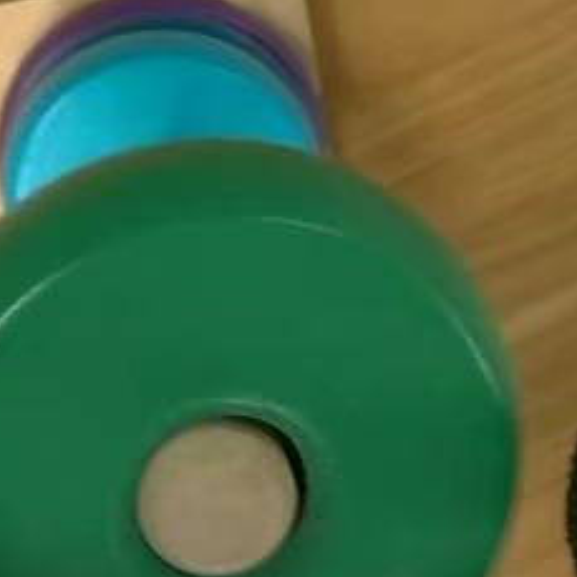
Q1. open gripper how much for the peg at (215, 500) (cm)?
A1. about 1.4 centimetres

Q2. From where this photo was taken, how far away is the peg at (215, 500) (cm)?
A2. about 8.5 centimetres

